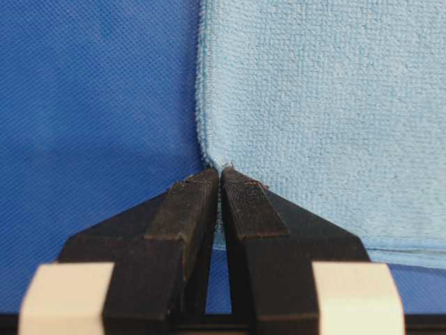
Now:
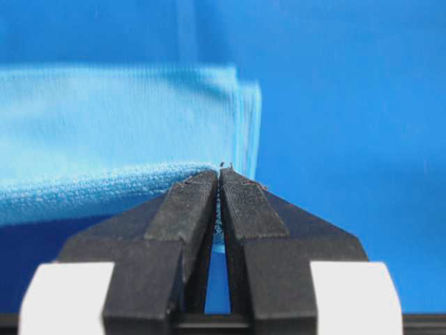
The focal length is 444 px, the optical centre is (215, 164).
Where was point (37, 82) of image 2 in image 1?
out of view
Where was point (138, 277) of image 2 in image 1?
on the gripper
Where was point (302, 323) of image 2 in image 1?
on the gripper
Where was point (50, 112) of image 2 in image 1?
out of view
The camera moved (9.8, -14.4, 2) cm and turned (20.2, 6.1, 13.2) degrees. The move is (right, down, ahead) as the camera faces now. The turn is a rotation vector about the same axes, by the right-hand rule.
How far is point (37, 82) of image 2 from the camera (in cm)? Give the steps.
Same point in image 1: out of view, so can't triangulate
Depth ≈ 20.8 cm
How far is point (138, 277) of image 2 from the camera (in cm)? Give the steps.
Same point in image 1: it moves with the camera, so can't triangulate
Depth ≈ 7.0 cm
